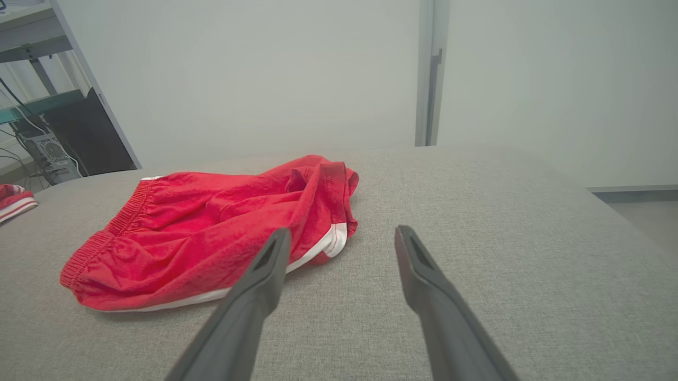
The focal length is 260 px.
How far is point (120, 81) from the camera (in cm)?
76.6
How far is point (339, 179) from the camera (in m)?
0.249
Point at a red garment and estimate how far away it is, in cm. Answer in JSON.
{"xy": [166, 260], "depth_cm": 25.0}
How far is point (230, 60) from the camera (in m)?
0.715
